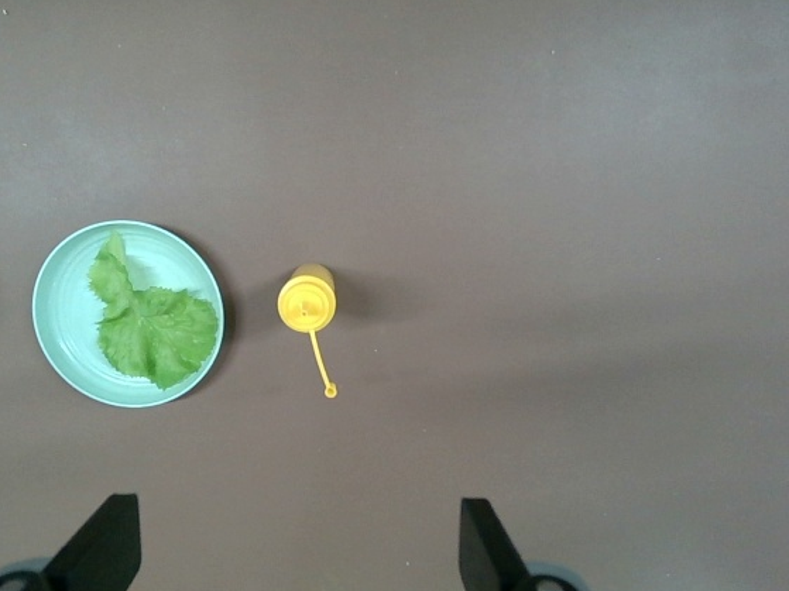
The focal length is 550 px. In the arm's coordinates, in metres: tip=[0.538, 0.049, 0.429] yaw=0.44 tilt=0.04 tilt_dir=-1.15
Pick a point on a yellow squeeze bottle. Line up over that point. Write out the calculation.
Yellow squeeze bottle: pixel (306, 301)
Where the gripper would land: (324, 329)
Gap right in the picture ≈ -0.014 m
Gap up in the picture ≈ 0.025 m
Picture right, in the arm's axes = (cos(yaw), sin(yaw)) = (cos(0.44), sin(0.44)) = (0.905, 0.426)
Picture up, in the arm's axes = (-sin(yaw), cos(yaw)) = (-0.426, 0.905)
Move = gap right * picture right + gap up * picture up = -0.014 * (0.905, 0.426) + 0.025 * (-0.426, 0.905) = (-0.023, 0.017) m
Target = tip + move = (0.538, 0.049) + (-0.023, 0.017) = (0.515, 0.066) m
Length of the move = sqrt((-0.023)^2 + 0.017^2) = 0.029 m
Lined up already (within 0.02 m)? 0.029 >= 0.02, so no
